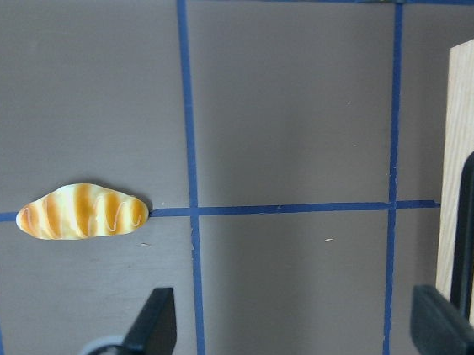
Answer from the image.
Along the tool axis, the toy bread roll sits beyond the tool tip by 24.6 cm.
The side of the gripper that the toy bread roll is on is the left.
